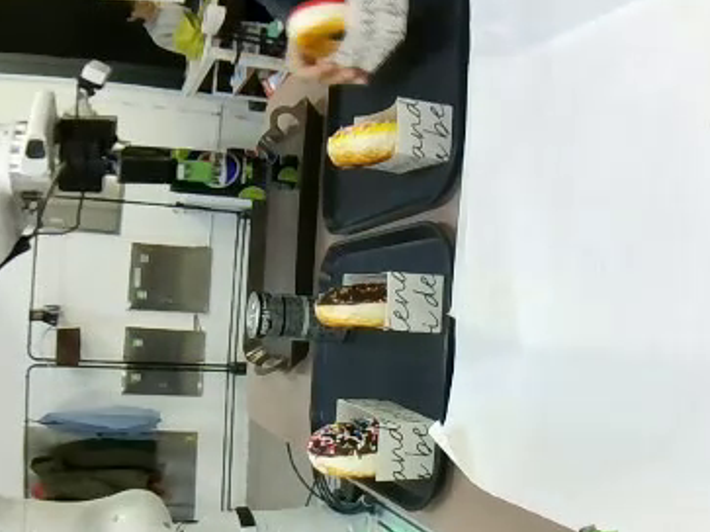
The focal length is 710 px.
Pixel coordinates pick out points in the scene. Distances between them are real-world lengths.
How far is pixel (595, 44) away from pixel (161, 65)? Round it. 3.5 m
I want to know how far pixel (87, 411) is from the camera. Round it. 3.7 m
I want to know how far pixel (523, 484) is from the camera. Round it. 0.4 m
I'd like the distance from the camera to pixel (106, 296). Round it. 3.7 m
